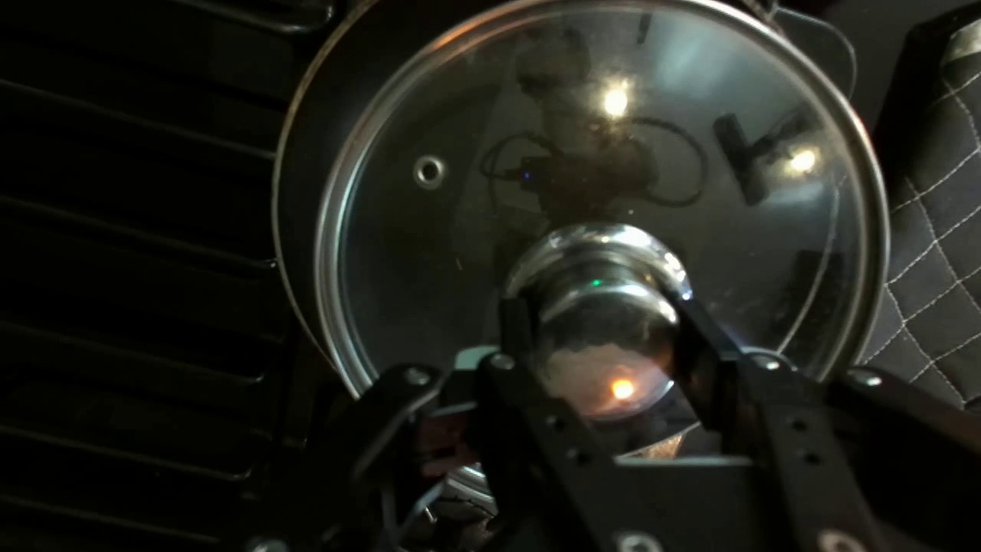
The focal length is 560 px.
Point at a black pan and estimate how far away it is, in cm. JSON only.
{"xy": [302, 199], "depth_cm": 18.9}
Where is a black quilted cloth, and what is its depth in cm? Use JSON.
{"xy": [934, 231], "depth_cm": 27.7}
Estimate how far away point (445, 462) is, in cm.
11.8
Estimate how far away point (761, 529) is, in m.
0.082
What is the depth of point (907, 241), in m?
0.276
